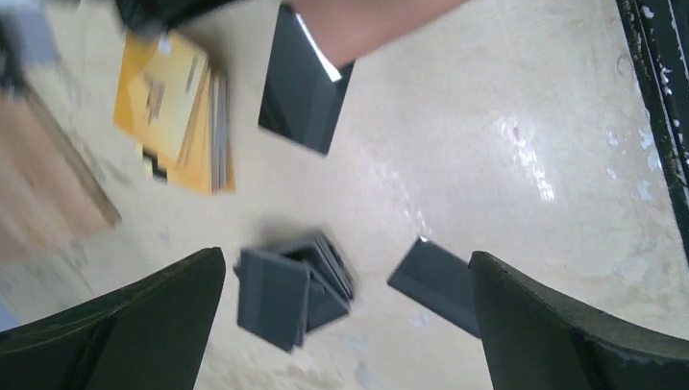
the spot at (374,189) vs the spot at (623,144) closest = spot at (623,144)
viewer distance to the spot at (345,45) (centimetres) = 23
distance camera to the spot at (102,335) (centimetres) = 8
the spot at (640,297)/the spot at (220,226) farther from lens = spot at (220,226)
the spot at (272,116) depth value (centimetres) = 28
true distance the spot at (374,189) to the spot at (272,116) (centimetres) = 8
